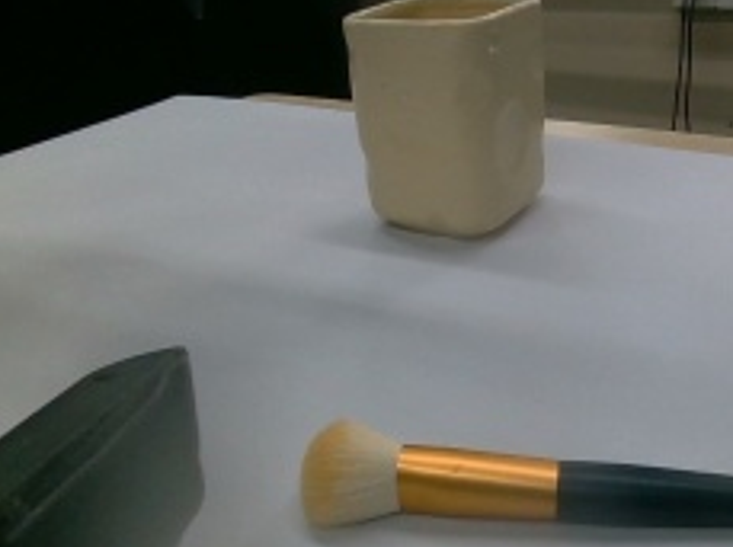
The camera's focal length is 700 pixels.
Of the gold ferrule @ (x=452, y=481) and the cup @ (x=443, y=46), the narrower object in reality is the gold ferrule.
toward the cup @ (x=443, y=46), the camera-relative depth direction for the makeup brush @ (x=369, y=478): farther
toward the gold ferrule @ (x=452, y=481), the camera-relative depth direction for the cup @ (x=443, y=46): closer
